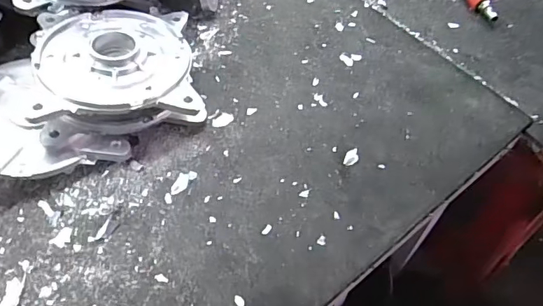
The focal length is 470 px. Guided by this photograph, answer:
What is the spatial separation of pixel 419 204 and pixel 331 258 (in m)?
0.091

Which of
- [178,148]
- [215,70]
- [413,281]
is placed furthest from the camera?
[413,281]

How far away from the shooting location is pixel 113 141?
42.5cm

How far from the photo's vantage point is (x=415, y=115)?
455 mm

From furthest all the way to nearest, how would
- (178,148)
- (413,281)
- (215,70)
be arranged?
(413,281)
(215,70)
(178,148)

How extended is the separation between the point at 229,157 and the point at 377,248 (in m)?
0.152

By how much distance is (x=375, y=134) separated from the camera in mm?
446

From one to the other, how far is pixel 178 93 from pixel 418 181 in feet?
0.743

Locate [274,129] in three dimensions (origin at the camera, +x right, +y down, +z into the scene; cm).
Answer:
(0.3, -2.3, 45.2)

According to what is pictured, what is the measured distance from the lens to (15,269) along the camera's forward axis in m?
0.379

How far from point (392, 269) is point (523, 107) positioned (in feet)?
1.868

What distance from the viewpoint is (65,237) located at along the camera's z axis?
39.4cm

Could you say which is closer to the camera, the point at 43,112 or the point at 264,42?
the point at 43,112

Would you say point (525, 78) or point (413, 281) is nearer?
point (525, 78)

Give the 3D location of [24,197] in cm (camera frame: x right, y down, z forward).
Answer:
(-21.5, 3.8, 41.4)

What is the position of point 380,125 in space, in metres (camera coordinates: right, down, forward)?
(0.104, -0.026, 0.450)

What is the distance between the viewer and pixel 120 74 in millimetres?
418

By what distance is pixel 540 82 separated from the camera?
47.2 cm

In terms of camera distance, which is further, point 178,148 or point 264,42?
point 264,42

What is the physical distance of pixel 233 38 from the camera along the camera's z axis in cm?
51.3

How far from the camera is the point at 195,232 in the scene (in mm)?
397

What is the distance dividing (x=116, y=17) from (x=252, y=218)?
24.6 cm

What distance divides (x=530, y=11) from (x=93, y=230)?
0.510 meters
